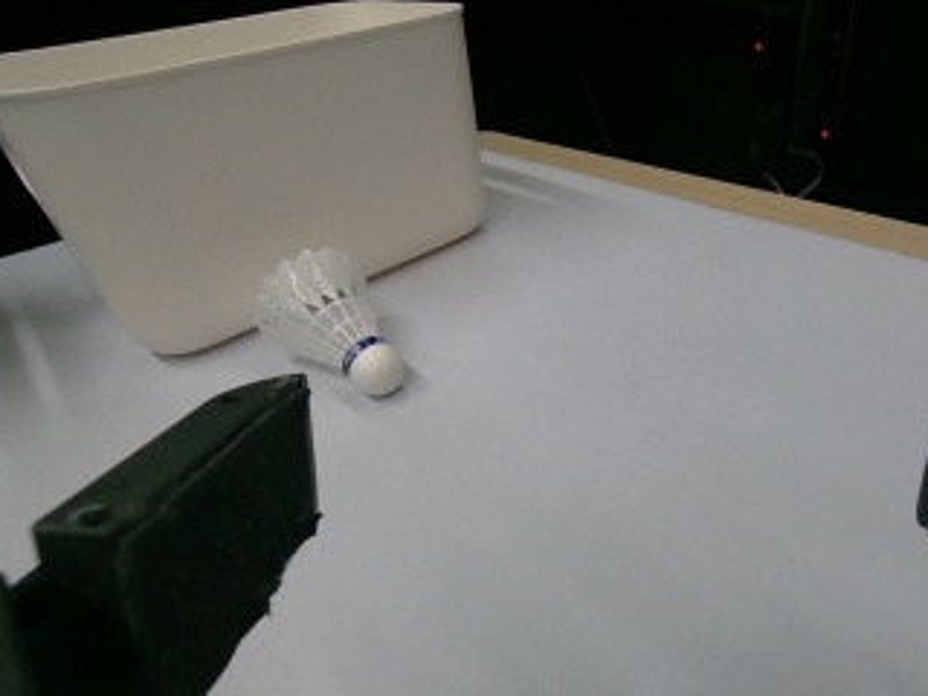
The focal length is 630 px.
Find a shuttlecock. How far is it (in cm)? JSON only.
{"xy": [311, 311], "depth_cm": 31.2}
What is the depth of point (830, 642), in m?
0.190
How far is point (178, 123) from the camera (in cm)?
29.9
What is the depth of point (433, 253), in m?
0.445
